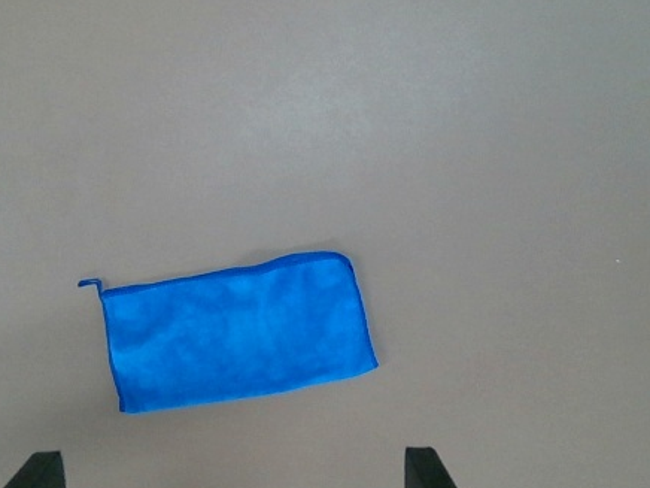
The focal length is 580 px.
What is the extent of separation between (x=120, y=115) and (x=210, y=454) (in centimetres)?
39.6

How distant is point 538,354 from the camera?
2.231 ft

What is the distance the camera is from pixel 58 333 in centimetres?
62.5

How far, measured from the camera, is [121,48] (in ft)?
1.968

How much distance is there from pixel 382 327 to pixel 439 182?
0.567ft

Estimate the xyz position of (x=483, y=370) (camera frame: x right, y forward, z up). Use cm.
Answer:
(18.0, 67.6, -14.5)

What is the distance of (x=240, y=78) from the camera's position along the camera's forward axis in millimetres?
615

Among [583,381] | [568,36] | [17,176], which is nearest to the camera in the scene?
[17,176]

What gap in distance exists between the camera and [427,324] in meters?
0.665

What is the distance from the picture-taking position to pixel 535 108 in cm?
64.9

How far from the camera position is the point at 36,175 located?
605 millimetres

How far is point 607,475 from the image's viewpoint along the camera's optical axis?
704 millimetres

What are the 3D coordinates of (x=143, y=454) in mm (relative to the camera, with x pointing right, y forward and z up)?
(-210, 649, -244)

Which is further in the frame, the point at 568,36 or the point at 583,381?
the point at 583,381

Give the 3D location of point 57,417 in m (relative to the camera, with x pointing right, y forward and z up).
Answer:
(-0.308, 0.634, -0.199)

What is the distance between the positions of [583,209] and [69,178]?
1.869 feet

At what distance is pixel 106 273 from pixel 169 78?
22.5cm

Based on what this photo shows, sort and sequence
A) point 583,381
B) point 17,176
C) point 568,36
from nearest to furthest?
1. point 17,176
2. point 568,36
3. point 583,381

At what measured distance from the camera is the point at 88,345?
2.069 feet

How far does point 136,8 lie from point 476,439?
614 millimetres

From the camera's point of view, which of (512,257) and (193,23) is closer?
(193,23)

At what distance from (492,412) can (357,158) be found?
33.2 cm
